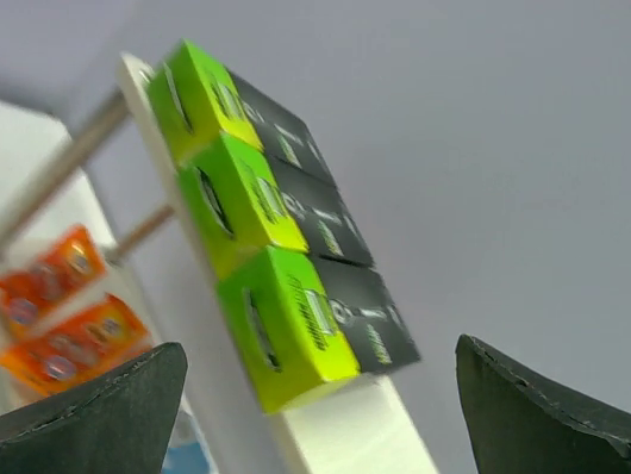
**How far apart are the jaw tips and the black-and-lime razor box located at <199, 100> in inches? Return JSON.**
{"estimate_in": 10.9}

